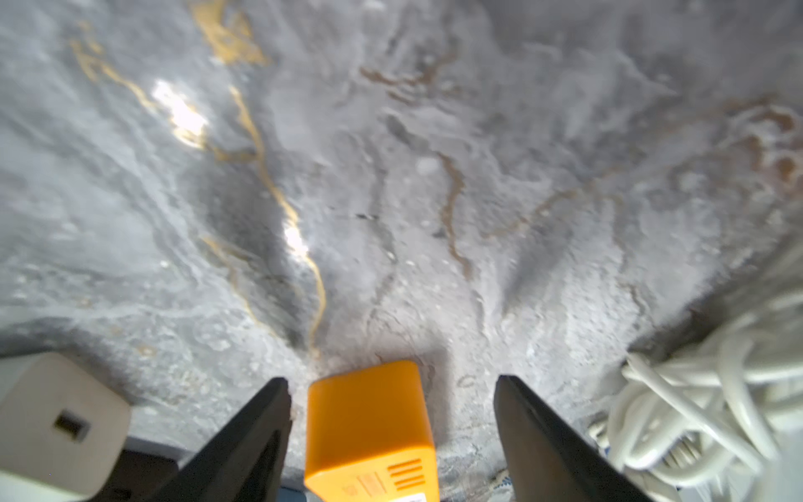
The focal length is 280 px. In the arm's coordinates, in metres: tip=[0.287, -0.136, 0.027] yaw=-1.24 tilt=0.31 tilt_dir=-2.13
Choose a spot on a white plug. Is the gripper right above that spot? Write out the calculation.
White plug: pixel (65, 419)
Spot straight below the gripper: (385, 337)
Error right in the image: about -0.097 m
Error up in the image: about 0.008 m, after correcting for the viewing angle (in raw pixels, the point is below the landing spot)
Image right, in the arm's axes = (cos(yaw), sin(yaw)) = (cos(-1.24), sin(-1.24)) = (0.325, -0.946)
Image up, in the arm's axes = (-sin(yaw), cos(yaw)) = (0.946, 0.325)
Move = error right * image right + error up * image up = -0.097 * (0.325, -0.946) + 0.008 * (0.946, 0.325) = (-0.024, 0.094) m
New position = tip + move = (0.287, -0.136) + (-0.024, 0.094) = (0.263, -0.042) m
Distance to move = sqrt((-0.024)^2 + 0.094^2) = 0.097 m
Lined up (within 0.02 m)? 0.097 >= 0.02, so no
